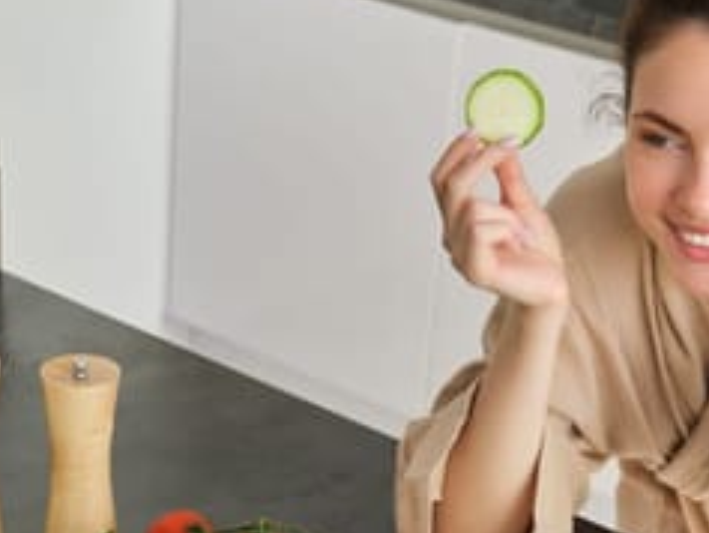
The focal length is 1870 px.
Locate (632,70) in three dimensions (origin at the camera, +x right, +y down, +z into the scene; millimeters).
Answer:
(199, -140, 1324)

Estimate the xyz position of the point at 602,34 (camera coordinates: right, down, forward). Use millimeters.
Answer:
(351, -328, 2618)

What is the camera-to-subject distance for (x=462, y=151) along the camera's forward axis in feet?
4.01

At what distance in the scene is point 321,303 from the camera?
3093mm

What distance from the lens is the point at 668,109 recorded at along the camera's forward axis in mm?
1277

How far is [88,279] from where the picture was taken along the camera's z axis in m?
3.15

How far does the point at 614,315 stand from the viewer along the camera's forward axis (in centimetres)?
143

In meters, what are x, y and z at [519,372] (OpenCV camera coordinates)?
(0.11, 0.07, 1.28)

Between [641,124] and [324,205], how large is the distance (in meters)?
1.75

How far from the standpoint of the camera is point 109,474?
1.31 m

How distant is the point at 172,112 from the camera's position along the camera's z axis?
3.22m

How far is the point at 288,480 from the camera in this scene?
1413 mm

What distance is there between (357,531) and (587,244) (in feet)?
0.94

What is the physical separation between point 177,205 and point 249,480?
6.23 feet

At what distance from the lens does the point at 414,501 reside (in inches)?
50.0

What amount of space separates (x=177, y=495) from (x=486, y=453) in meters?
0.25

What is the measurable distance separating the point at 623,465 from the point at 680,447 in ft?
0.21
